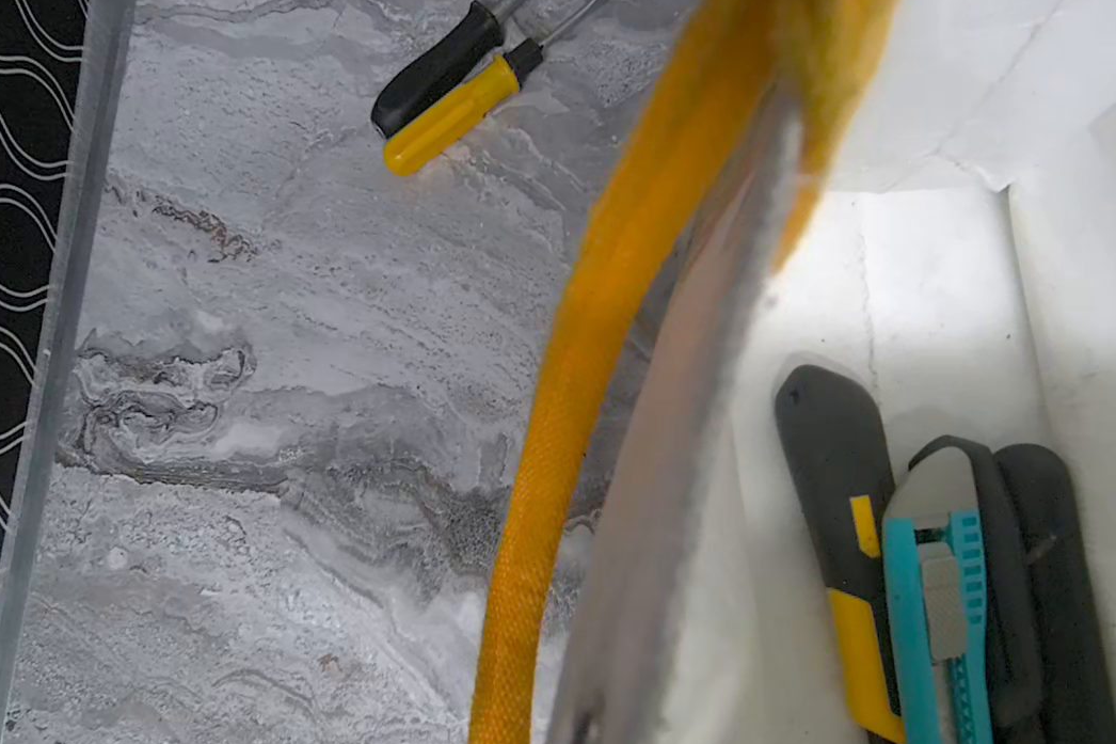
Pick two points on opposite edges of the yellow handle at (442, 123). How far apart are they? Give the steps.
Real span ~ 7.4 cm
Endpoints: (388, 167), (511, 69)
Apparent span = sqrt((511 - 388)**2 + (167 - 69)**2) = 157 px
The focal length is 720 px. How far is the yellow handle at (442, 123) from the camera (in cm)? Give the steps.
Depth = focal length * real span / apparent span = 720 * 7.4 / 157 = 33.9 cm
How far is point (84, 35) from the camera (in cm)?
46.9
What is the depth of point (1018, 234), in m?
0.279
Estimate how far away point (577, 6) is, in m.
0.363
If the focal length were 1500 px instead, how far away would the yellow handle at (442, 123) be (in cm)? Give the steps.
Depth = focal length * real span / apparent span = 1500 * 7.4 / 157 = 70.7 cm
